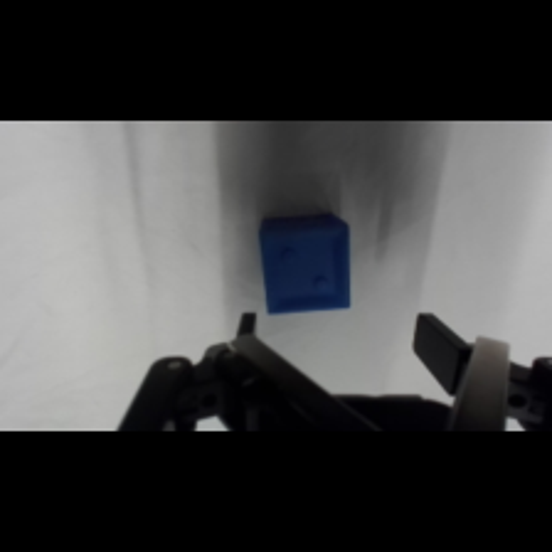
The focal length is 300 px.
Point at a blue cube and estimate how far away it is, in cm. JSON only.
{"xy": [306, 259], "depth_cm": 18.5}
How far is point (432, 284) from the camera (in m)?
0.24
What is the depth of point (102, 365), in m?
0.26
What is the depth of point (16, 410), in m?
0.28
